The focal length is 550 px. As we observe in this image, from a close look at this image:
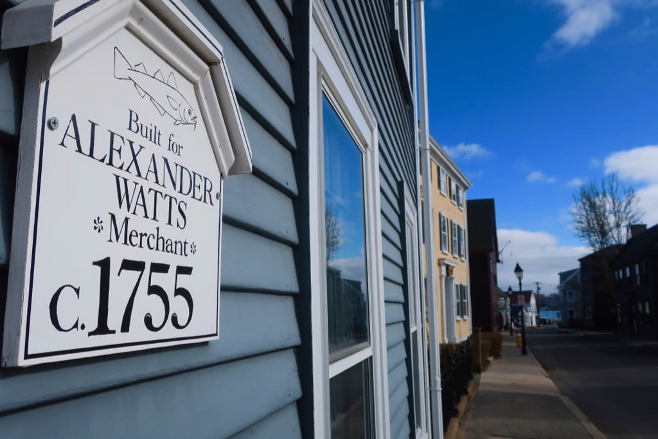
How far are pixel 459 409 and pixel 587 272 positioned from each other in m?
60.9

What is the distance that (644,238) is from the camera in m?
44.8

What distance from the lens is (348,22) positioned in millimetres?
3092

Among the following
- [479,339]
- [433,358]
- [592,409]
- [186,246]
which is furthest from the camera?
[479,339]

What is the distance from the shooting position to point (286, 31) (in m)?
2.04

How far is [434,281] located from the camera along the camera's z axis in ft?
24.6

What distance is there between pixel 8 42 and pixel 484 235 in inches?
1599

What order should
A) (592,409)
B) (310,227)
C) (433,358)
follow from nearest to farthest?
1. (310,227)
2. (433,358)
3. (592,409)

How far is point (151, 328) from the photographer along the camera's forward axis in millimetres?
1041

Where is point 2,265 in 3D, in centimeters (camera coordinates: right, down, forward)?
(-47, 7, 79)

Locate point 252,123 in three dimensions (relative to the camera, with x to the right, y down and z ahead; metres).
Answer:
(-0.23, -0.29, 1.66)

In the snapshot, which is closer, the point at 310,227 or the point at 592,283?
the point at 310,227

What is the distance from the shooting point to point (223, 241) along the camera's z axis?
143 centimetres

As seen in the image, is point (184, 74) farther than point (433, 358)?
No

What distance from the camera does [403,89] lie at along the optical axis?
674 centimetres

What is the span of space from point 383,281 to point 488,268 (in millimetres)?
37443

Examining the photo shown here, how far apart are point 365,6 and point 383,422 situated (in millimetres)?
2766

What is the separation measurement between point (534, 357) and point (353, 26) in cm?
2431

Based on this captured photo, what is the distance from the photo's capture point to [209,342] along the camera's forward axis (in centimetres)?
129

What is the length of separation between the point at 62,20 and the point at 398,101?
549 centimetres

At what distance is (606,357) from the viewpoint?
25.1m

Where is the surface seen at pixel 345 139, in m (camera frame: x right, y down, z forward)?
(0.09, -0.45, 3.04)

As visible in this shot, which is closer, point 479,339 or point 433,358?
point 433,358
